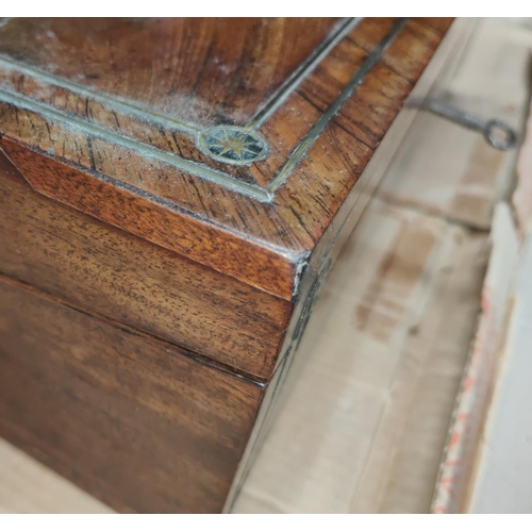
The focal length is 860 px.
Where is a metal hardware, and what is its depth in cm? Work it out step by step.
Pixel: (470, 121)
Edge pixels: (411, 99), (516, 140)
Apparent span = √((516 − 411)² + (140 − 99)²) = 113 px
Actual span ≈ 4.0 cm
Depth = focal length × actual span / apparent span = 860 × 4.0 / 113 = 30.4 cm
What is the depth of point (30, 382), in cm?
19.4
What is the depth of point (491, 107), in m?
0.308
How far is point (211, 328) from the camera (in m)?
0.160
